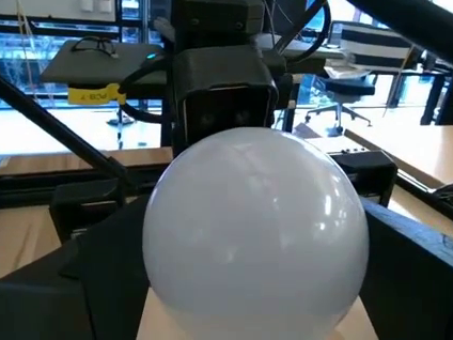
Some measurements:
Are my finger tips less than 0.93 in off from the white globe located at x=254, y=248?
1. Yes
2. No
2
